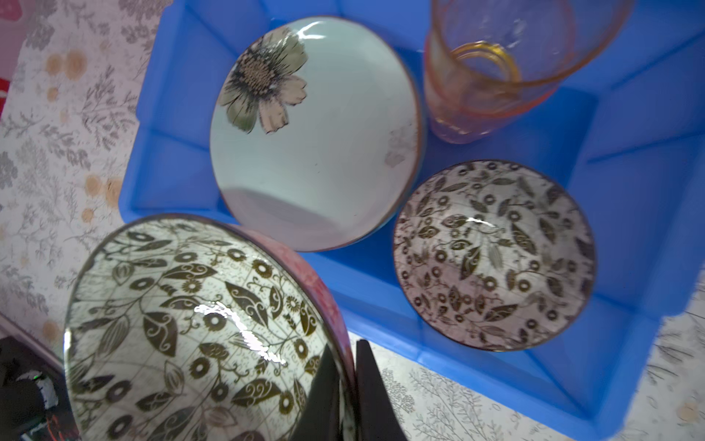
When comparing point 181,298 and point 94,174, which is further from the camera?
point 94,174

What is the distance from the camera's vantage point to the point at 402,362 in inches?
9.93

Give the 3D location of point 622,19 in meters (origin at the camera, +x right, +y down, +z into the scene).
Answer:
(0.117, -0.078, 0.105)

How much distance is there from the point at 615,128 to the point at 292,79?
0.893 feet

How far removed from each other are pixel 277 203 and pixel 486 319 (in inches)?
7.79

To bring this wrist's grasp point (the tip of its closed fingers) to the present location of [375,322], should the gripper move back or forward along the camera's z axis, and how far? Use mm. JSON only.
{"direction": "forward", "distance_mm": 66}

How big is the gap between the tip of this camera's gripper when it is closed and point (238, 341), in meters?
0.070

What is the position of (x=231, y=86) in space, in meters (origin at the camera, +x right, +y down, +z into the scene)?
(-0.114, -0.117, 0.242)

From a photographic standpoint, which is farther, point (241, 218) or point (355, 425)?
point (241, 218)

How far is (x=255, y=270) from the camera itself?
123 millimetres

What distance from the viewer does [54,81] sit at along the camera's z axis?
35.1 centimetres

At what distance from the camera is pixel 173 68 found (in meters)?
0.200

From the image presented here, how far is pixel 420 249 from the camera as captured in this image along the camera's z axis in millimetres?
211

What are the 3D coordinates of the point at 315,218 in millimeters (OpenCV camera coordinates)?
(-31, 4, 233)

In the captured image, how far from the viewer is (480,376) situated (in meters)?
0.146

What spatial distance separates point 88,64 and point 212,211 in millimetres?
285

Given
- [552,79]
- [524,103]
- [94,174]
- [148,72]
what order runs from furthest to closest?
[94,174]
[148,72]
[524,103]
[552,79]

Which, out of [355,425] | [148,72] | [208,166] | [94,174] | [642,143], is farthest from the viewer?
[94,174]

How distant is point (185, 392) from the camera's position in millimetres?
122

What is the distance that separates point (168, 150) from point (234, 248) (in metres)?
0.161

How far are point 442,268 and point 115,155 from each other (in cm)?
42.4

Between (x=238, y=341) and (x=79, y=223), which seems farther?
(x=79, y=223)

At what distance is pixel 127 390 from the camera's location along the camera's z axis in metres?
0.109

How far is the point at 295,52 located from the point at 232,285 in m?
0.210

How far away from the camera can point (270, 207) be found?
9.47 inches

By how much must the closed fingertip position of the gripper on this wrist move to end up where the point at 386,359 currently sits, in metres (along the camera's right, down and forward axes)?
(0.040, 0.089, 0.161)

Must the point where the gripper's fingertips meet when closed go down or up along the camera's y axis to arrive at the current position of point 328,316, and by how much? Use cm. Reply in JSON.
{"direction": "up", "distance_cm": 2.1}
